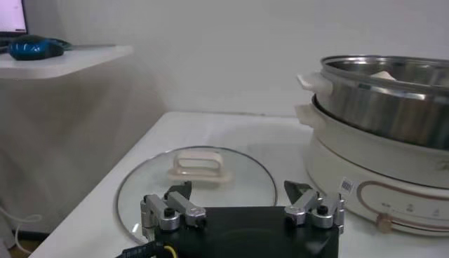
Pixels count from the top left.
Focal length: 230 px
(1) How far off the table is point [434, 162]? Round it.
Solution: approximately 13 cm
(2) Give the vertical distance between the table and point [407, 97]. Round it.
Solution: approximately 21 cm
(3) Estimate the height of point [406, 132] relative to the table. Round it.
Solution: approximately 17 cm
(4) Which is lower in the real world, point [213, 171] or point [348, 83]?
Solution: point [213, 171]
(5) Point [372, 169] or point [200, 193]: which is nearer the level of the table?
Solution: point [200, 193]
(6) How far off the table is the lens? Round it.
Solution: approximately 29 cm
